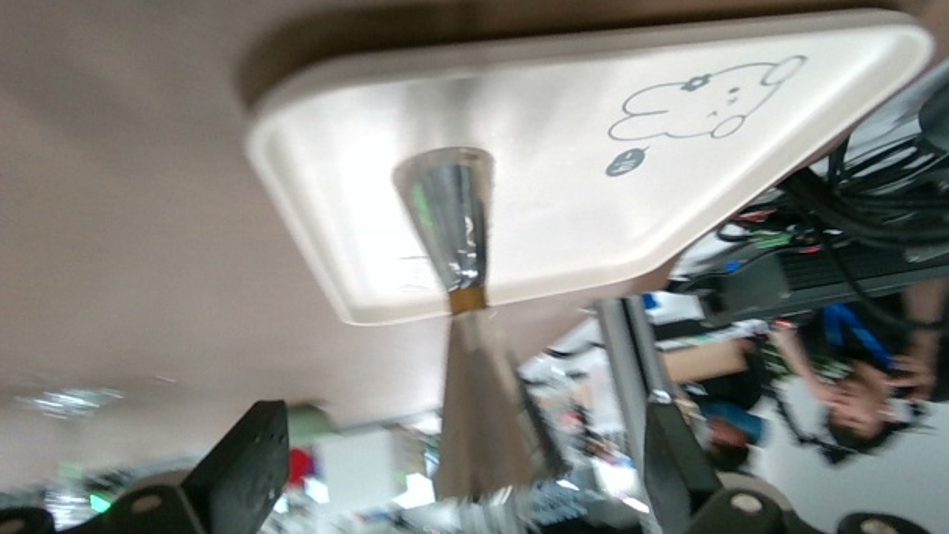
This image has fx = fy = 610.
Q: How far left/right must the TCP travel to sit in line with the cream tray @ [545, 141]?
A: right 26 mm
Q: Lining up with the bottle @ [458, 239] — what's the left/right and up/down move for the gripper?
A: left 6 mm, up 46 mm
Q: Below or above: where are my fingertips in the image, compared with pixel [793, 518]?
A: above
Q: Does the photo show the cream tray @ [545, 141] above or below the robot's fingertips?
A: above
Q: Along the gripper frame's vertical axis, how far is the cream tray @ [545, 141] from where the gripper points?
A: up 82 mm
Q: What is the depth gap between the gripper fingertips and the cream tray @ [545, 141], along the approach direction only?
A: 75 mm
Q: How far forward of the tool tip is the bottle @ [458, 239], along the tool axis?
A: 59 mm
